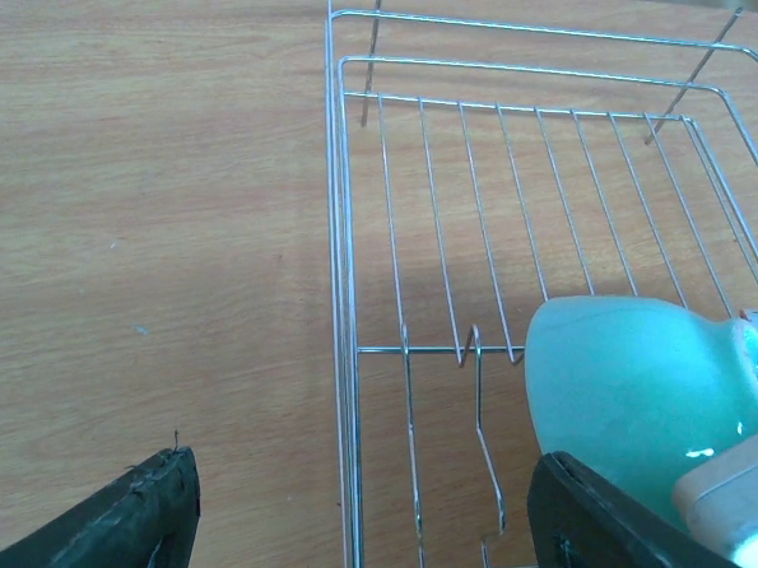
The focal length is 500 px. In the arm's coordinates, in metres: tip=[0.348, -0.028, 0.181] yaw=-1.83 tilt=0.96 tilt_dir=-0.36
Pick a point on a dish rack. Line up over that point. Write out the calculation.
Dish rack: at (487, 203)
Where the gripper would land: (315, 534)
Offset right in the image ≈ 0.109 m
Offset up in the image ≈ 0.215 m
Image right, in the arm's axes = (cos(yaw), sin(yaw)) = (cos(-1.83), sin(-1.83)) = (-0.256, -0.967)
Image up, in the arm's axes = (-sin(yaw), cos(yaw)) = (0.967, -0.256)
Move = offset right × image right + offset up × image up = 0.109 × (-0.256, -0.967) + 0.215 × (0.967, -0.256) = (0.180, -0.160) m
Target = tip + move = (0.348, -0.028) + (0.180, -0.160) = (0.528, -0.188) m
Distance to move = √(0.180² + (-0.160)²) = 0.241 m
Lined up already (within 0.02 m)? 0.241 ≥ 0.02, so no
